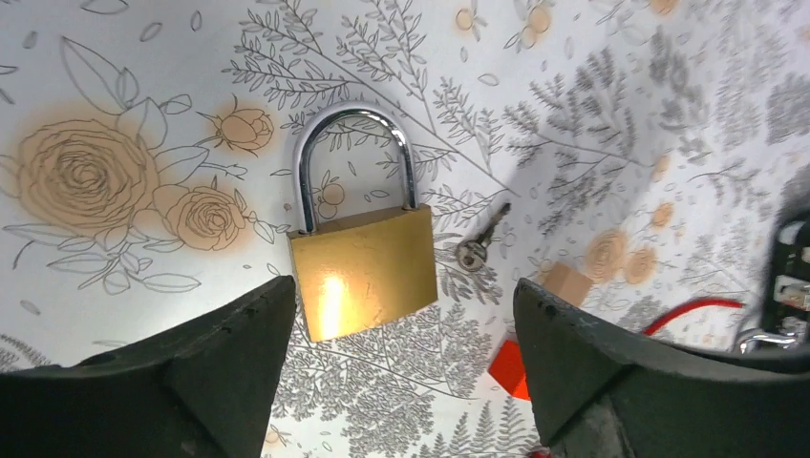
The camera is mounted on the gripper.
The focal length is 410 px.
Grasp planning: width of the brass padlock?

2.2 inches

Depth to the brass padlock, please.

7.1 inches

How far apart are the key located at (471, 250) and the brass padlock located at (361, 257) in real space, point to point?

2.7 inches

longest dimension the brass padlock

3.9 inches

